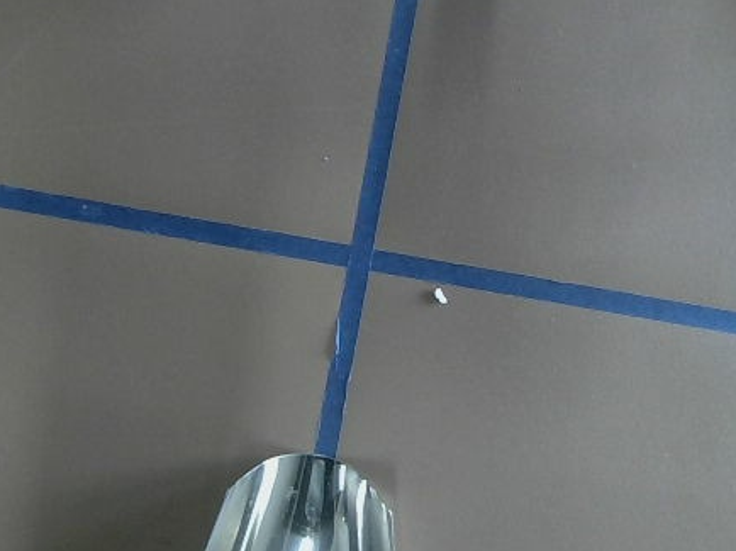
Query: What's the depth to point (175, 190)?
[A] 0.740 meters
[B] 0.077 meters
[C] 0.348 meters
[D] 0.164 meters
Result: C
Query: Could you estimate how far point (512, 411) is from the camera?
[A] 0.349 meters
[B] 0.216 meters
Result: A
Query: Checking: how far is point (19, 500) from my camera right now?
[A] 0.346 meters
[B] 1.165 meters
[C] 0.635 meters
[D] 2.137 meters
Result: A
Query: What's the distance to point (679, 156) from the camera position?
[A] 0.237 meters
[B] 0.351 meters
[C] 0.520 meters
[D] 0.769 meters
Result: B
Query: Estimate the distance from the camera to point (141, 11).
[A] 0.732 meters
[B] 0.505 meters
[C] 1.061 meters
[D] 0.348 meters
Result: D
Query: Checking: how far is point (58, 165) from my camera right now?
[A] 0.347 meters
[B] 1.665 meters
[C] 3.646 meters
[D] 0.760 meters
Result: A
Query: Are the camera and point (728, 221) more than 0.2 meters apart?
[A] Yes
[B] No
Result: A
Query: What distance separates point (19, 500) from point (512, 411)?
[A] 0.060 meters
[B] 0.115 meters
[C] 0.219 meters
Result: C
